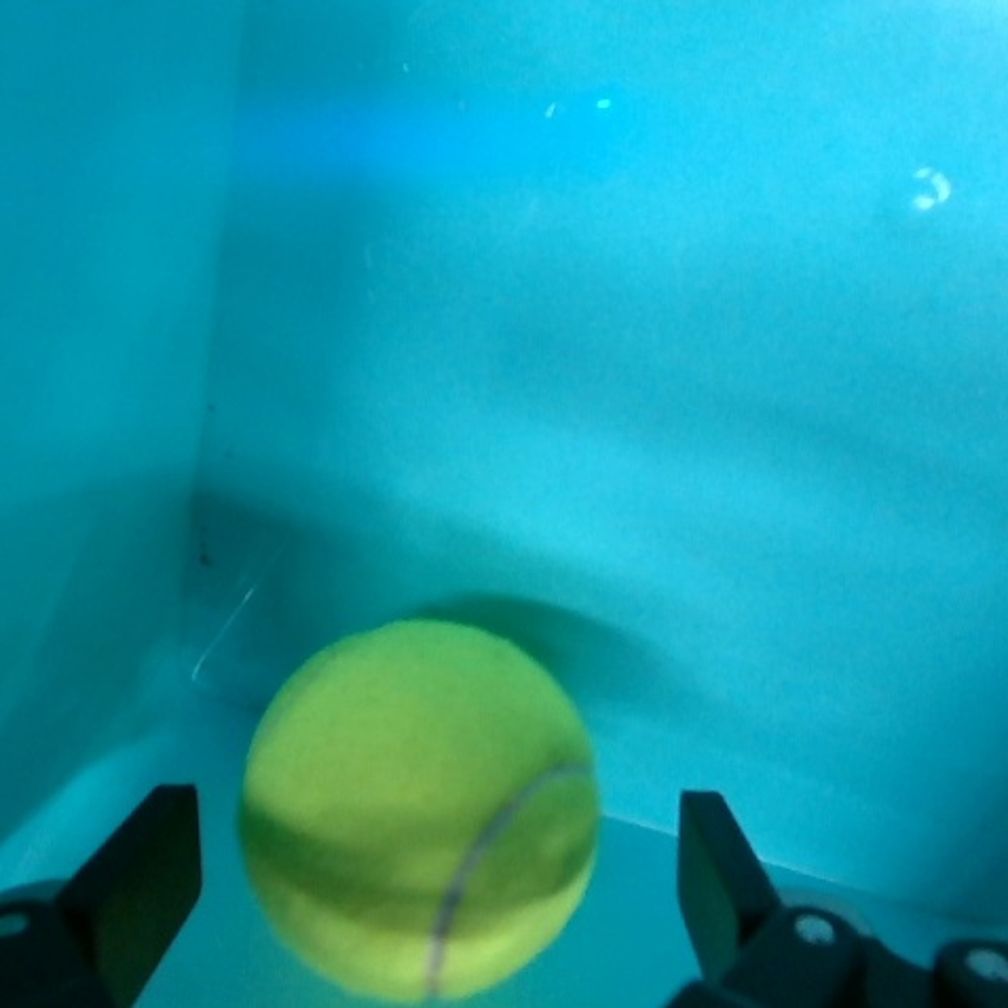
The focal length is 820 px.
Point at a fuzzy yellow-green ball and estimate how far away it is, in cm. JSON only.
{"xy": [421, 814], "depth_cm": 13.1}
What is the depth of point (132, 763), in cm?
17.1
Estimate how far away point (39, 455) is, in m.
0.115
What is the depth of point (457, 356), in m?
0.145
